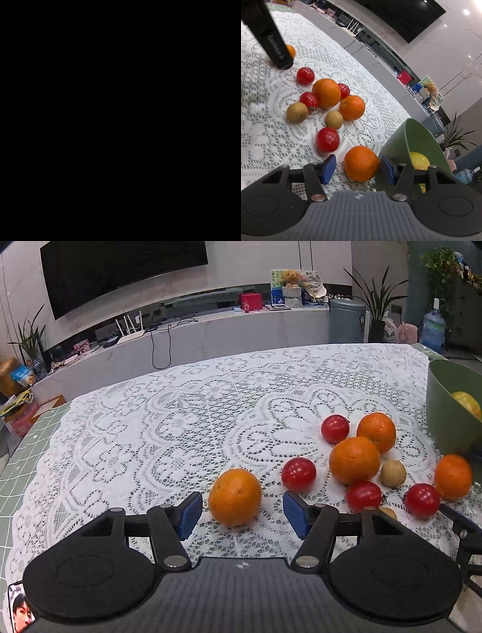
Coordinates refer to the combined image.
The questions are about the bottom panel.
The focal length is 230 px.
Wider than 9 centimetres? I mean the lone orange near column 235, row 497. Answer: Nope.
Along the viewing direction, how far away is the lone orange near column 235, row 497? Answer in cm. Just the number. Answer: 15.6
